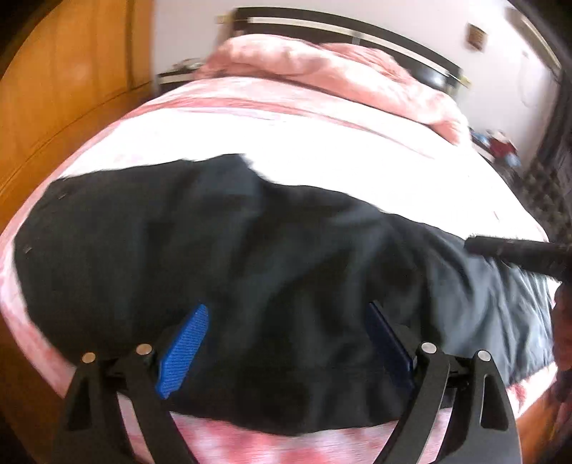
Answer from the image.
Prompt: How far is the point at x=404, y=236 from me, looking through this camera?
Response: 0.194 m.

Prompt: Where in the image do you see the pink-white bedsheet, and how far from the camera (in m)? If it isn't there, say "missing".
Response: x=322, y=143, 0.384 m

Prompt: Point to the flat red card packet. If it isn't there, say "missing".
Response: missing

